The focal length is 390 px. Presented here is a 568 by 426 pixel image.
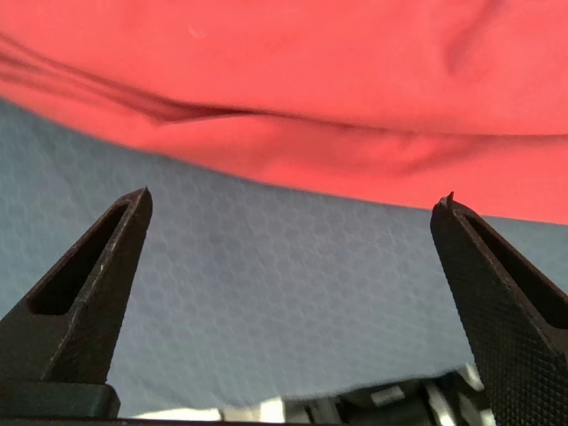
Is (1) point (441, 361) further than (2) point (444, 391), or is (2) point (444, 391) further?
(2) point (444, 391)

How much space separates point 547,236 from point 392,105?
0.105 meters

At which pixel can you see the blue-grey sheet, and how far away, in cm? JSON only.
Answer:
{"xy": [266, 284], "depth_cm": 18.1}

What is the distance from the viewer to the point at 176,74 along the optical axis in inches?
6.01

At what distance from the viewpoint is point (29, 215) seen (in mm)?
163

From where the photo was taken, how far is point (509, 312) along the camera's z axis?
8.6 cm

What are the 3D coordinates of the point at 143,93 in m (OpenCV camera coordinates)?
(-0.057, -0.049, 0.155)

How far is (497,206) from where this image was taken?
18.6 cm

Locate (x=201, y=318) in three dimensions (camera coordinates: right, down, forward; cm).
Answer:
(-3.9, 4.9, 18.0)

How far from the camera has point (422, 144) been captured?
0.591 feet

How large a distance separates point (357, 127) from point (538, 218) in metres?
0.097

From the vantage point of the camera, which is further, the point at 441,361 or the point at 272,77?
the point at 441,361

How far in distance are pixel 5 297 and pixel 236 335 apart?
0.347ft

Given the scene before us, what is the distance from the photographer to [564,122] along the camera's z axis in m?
0.172

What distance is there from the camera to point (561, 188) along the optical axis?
18.6 cm

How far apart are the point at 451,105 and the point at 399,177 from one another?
0.120 feet

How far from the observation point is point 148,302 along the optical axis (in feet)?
0.573

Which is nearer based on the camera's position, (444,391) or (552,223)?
(552,223)
